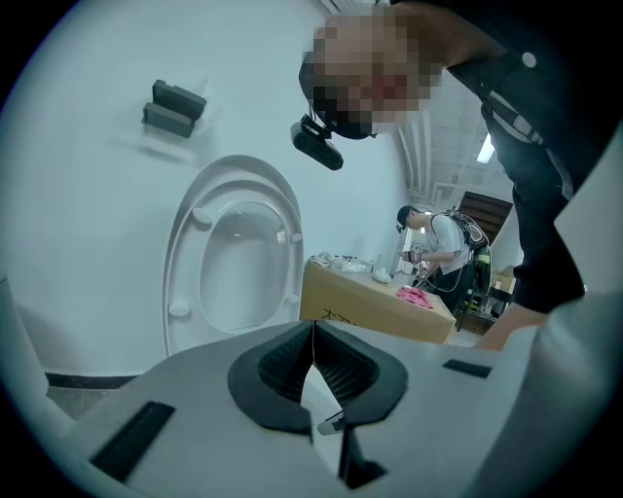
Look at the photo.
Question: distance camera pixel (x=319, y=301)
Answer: 851 millimetres

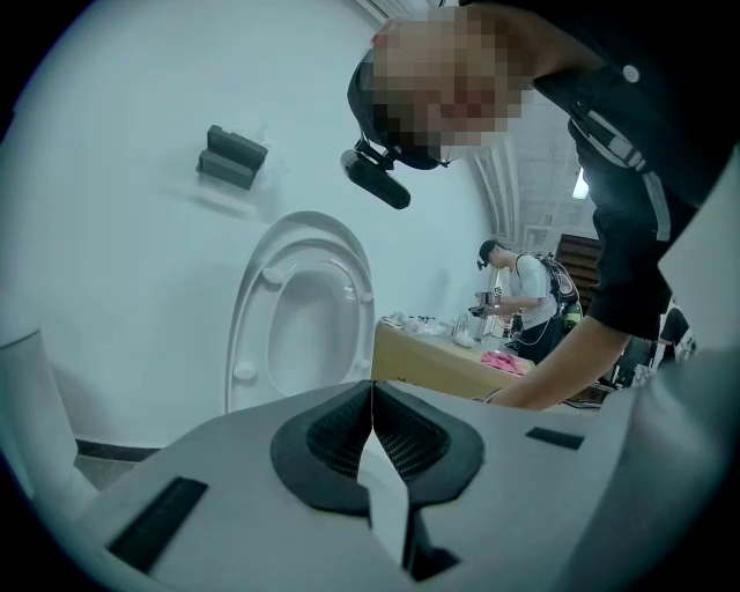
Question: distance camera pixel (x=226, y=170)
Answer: 335 millimetres

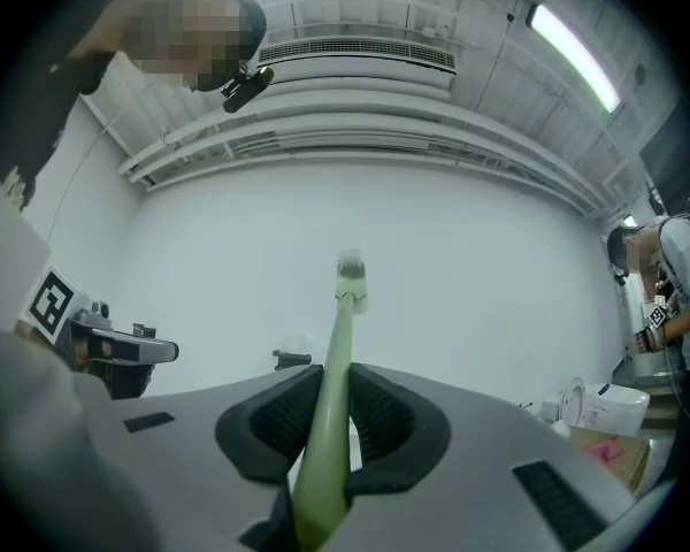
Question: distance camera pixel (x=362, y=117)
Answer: 1027 millimetres

